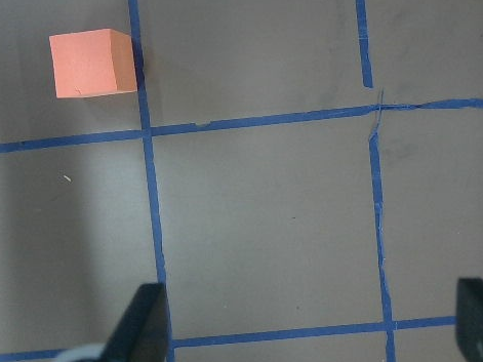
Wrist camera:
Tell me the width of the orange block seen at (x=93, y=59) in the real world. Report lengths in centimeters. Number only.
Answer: 7.6
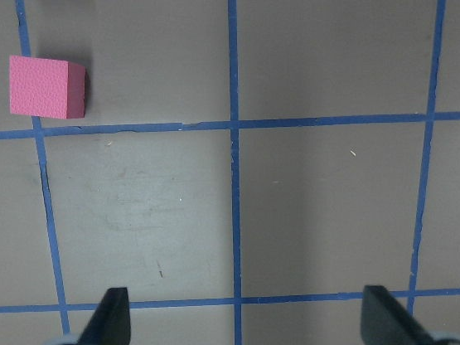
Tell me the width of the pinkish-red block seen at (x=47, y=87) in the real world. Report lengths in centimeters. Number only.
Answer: 7.6
